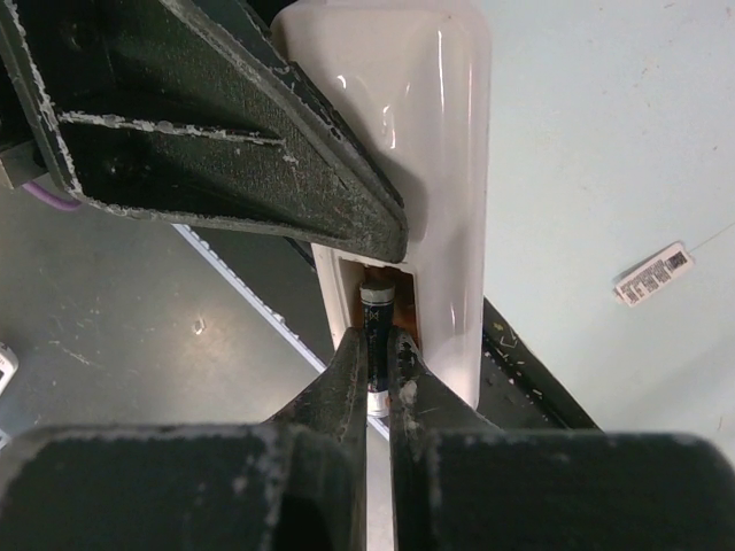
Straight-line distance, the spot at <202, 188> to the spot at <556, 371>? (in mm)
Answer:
Approximately 366 millimetres
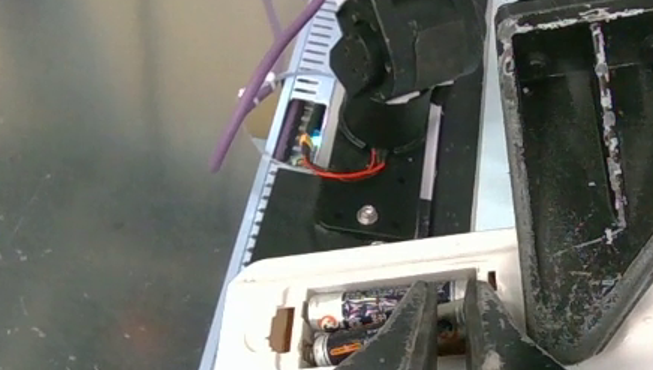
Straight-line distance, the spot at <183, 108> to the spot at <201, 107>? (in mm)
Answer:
Approximately 13 millimetres
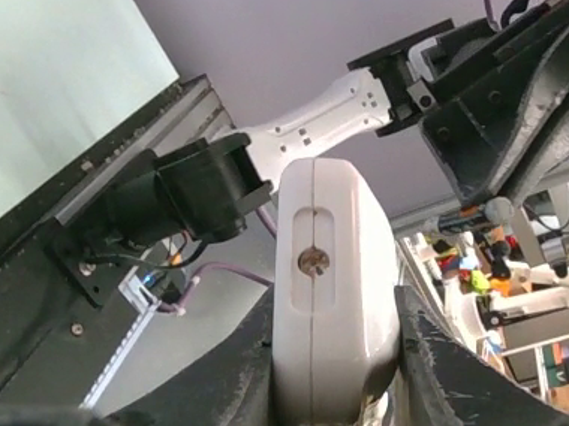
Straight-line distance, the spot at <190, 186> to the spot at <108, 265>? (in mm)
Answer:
Approximately 114 millimetres
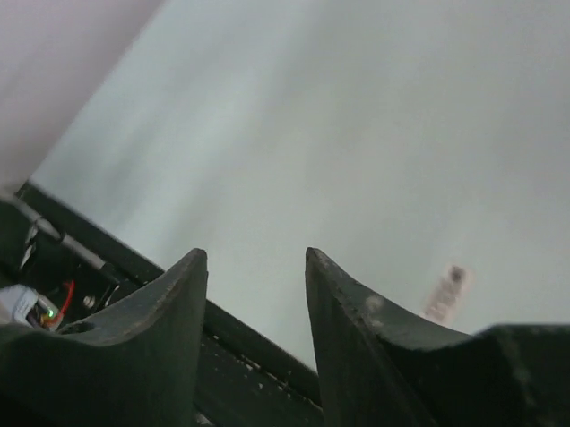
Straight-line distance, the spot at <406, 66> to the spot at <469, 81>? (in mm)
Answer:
Approximately 70 millimetres
